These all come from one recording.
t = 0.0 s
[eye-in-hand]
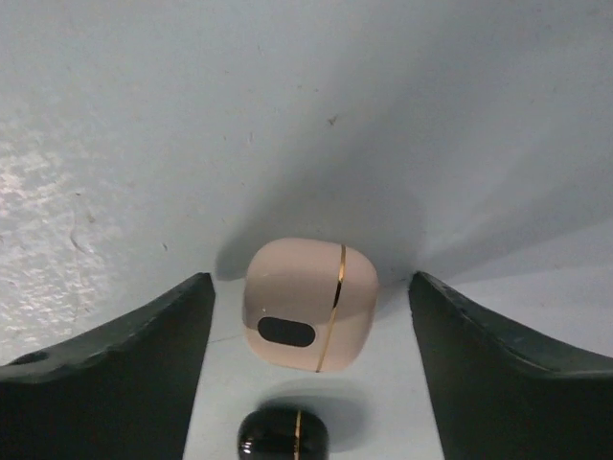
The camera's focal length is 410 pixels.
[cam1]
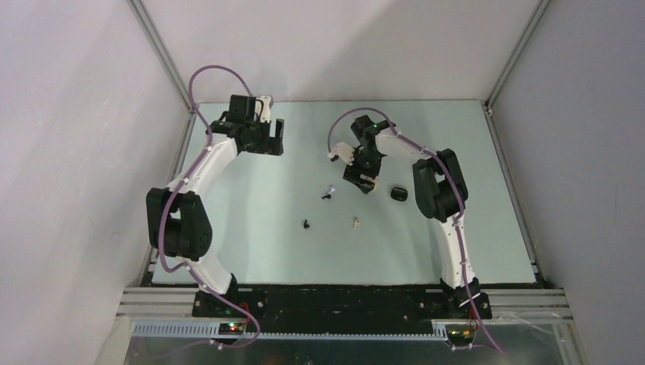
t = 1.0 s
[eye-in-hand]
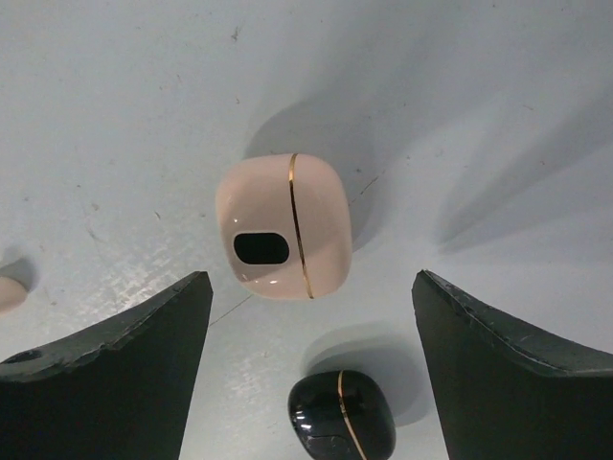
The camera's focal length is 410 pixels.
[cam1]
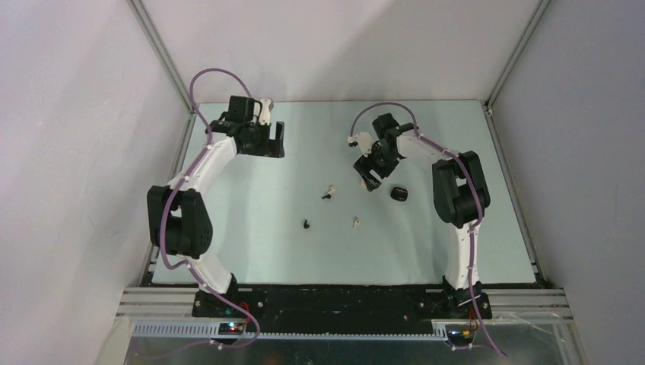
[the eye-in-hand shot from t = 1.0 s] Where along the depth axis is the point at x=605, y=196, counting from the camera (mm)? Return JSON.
{"value_mm": 136}
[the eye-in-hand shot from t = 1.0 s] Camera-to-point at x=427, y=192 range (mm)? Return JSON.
{"value_mm": 145}
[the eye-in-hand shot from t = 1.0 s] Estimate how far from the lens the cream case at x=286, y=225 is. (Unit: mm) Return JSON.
{"value_mm": 132}
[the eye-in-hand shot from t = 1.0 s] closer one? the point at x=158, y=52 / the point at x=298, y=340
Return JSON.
{"value": "point at x=158, y=52"}
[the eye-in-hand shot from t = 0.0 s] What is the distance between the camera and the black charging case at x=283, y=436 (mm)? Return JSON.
{"value_mm": 188}
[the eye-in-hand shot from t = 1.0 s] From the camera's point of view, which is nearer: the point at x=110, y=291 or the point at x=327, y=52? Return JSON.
{"value": "point at x=327, y=52"}
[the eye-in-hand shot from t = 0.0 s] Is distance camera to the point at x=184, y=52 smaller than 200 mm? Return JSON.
{"value": true}
